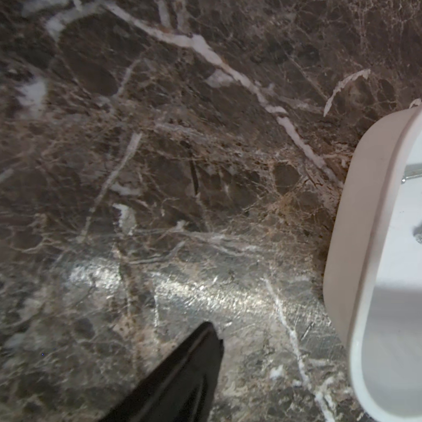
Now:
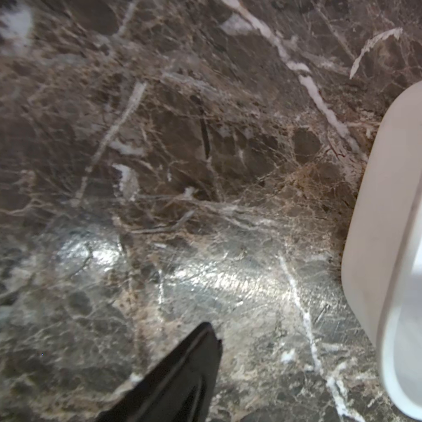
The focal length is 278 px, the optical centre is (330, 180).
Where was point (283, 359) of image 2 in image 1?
[272, 376]
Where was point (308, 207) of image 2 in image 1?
[290, 233]
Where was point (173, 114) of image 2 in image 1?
[165, 158]
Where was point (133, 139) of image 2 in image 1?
[131, 182]
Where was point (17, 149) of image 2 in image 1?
[31, 196]
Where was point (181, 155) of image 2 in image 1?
[173, 193]
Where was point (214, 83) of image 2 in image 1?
[201, 129]
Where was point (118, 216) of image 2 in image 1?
[117, 249]
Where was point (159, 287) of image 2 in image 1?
[155, 311]
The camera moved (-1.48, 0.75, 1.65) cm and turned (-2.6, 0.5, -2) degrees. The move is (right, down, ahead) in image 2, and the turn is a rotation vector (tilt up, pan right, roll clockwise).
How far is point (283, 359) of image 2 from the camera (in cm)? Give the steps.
Same point in image 1: (272, 376)
Lens distortion: small, but non-square pixels can throw off triangulation
Depth by eye ≈ 16.6 cm
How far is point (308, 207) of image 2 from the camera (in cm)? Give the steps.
Same point in image 1: (290, 233)
Lens distortion: small
Without the rotation = (290, 233) rotated by (2.6, -0.5, 2) degrees = (286, 219)
Shift in x = 286 − 308 = -22 px
Pixels from centre = 286 − 330 = -44 px
Depth = (focal length × move right − pixels from centre × move ahead) ÷ shift = (278 × (-1.48) − (-44) × 1.65) ÷ (-22) = (-411.44 − (-72.6)) ÷ (-22) = -338.84 ÷ (-22) = 15.4 cm
